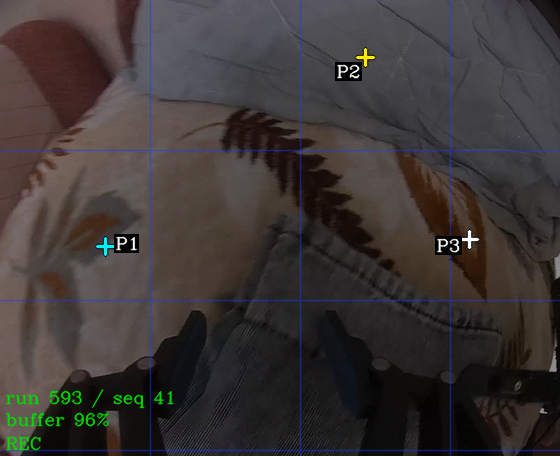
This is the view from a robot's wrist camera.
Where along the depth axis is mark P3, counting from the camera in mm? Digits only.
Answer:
170
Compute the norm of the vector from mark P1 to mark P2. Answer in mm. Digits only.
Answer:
250
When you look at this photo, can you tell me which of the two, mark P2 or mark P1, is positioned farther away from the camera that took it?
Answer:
mark P2
